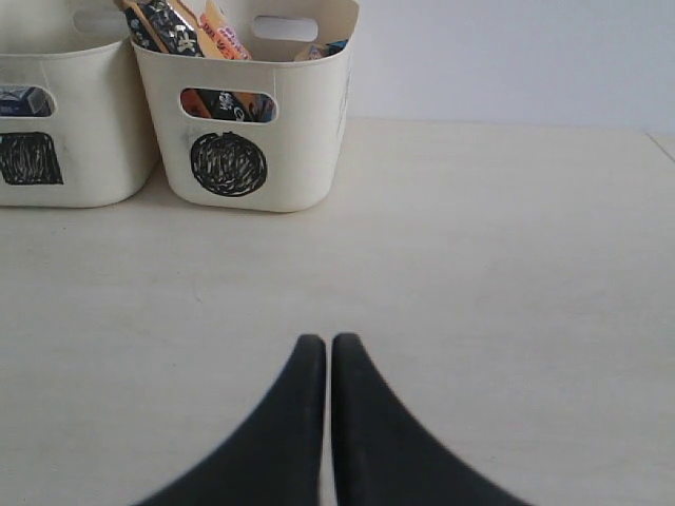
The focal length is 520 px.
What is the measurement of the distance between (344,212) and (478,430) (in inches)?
9.49

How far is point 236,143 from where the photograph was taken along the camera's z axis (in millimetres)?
435

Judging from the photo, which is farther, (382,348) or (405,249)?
(405,249)

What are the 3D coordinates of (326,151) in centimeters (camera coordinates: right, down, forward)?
(-0.9, -7.1, 46.6)

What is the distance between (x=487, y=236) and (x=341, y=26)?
0.962ft

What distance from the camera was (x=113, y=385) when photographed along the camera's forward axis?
32.4 centimetres

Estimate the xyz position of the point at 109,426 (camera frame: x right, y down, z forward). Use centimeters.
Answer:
(-13.0, 11.2, 30.1)

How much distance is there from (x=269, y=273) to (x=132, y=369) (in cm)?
12.4

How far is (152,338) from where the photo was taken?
0.36 metres

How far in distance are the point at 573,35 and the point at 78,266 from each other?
560 mm

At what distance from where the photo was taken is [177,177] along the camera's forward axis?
18.58 inches

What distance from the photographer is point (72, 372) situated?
33.2 cm

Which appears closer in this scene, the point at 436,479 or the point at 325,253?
the point at 436,479

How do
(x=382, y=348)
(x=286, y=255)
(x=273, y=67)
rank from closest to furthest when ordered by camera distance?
(x=382, y=348)
(x=273, y=67)
(x=286, y=255)

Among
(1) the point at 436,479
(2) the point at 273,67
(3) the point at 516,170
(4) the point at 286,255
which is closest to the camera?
(1) the point at 436,479

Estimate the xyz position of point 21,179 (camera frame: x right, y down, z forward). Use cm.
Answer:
(-28.2, -4.6, 47.1)

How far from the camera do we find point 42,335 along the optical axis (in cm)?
35.6

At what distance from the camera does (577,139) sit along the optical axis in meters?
0.64

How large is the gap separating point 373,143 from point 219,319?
12.51 inches

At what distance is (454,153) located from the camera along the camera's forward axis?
597mm

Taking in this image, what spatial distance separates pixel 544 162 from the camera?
0.58m

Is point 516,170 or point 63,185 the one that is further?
point 516,170

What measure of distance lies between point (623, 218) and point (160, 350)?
1.392 feet
